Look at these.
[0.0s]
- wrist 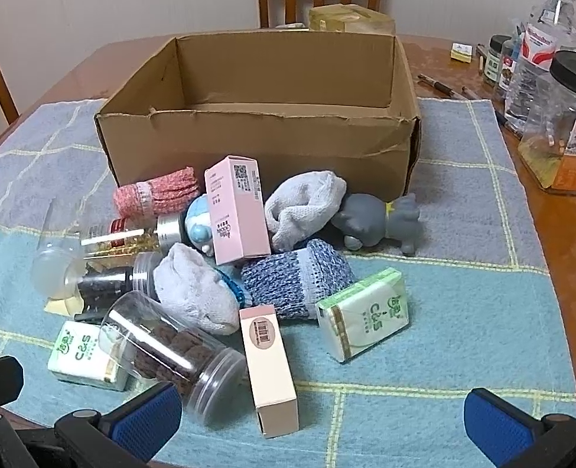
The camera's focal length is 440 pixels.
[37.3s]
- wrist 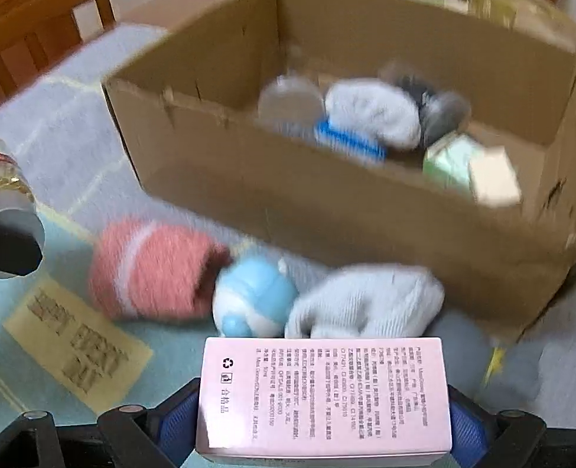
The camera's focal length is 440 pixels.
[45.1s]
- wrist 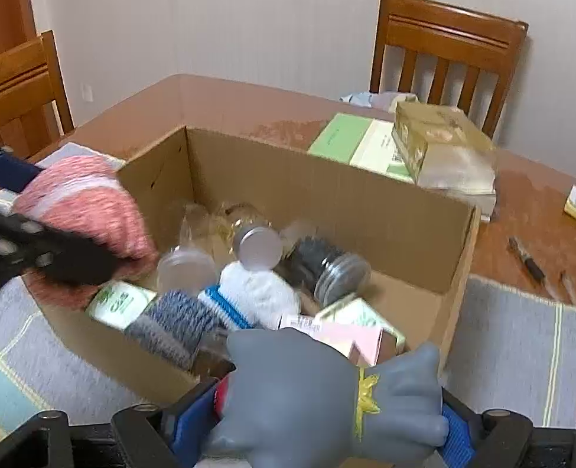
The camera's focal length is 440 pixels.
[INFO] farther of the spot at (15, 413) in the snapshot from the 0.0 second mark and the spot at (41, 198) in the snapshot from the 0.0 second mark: The spot at (41, 198) in the snapshot from the 0.0 second mark
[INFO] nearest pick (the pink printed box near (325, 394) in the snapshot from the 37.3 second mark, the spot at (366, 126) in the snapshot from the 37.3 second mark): The pink printed box near (325, 394) in the snapshot from the 37.3 second mark
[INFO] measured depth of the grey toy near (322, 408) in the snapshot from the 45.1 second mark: 11 cm
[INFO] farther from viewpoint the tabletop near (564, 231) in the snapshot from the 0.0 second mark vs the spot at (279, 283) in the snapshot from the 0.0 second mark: The tabletop near (564, 231) in the snapshot from the 0.0 second mark
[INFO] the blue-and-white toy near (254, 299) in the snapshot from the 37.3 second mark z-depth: 22 cm
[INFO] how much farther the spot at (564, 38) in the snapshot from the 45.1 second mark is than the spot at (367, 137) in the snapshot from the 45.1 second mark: 29 cm
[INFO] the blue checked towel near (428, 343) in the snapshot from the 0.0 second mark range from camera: 31 cm
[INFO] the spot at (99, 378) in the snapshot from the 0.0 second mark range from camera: 28 cm
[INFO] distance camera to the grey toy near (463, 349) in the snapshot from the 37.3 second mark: 20 cm
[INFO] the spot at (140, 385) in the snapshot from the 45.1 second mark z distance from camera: 27 cm
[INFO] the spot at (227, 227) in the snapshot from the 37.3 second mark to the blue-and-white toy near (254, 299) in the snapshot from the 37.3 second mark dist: 9 cm
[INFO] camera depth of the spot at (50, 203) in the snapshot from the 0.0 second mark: 44 cm
